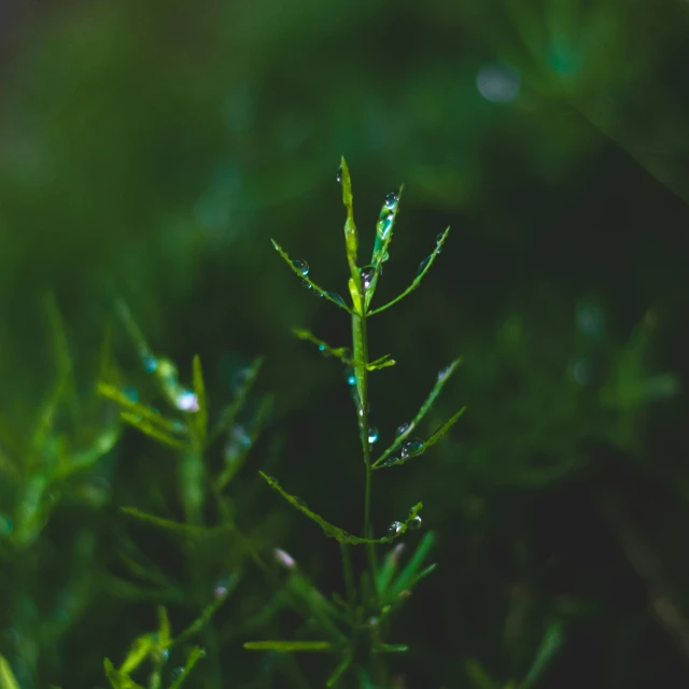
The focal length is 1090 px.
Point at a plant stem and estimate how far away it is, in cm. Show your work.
Position in the image: (363, 419)
Edges: (361, 292), (376, 602)
Span in pixels = √((376 - 361)² + (602 - 292)²) = 310 px
Real span ≈ 3.7 cm
Distance = focal length × real span / span in pixels = 1090 × 3.7 / 310 = 13.0 cm
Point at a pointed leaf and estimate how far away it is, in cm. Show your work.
Position in the image: (336, 530)
Edges: (258, 472), (401, 534)
Span in pixels = √((401 - 258)² + (534 - 472)²) = 156 px
Real span ≈ 1.8 cm
Distance = focal length × real span / span in pixels = 1090 × 1.8 / 156 = 12.6 cm
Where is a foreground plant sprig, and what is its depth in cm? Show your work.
Position in the image: (409, 447)
Edges: (345, 163), (362, 671)
Span in pixels = √((362 - 345)² + (671 - 163)²) = 508 px
Real span ≈ 6.5 cm
Distance = focal length × real span / span in pixels = 1090 × 6.5 / 508 = 13.9 cm
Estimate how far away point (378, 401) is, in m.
0.209
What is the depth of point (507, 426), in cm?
19.4
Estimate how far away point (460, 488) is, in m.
0.190
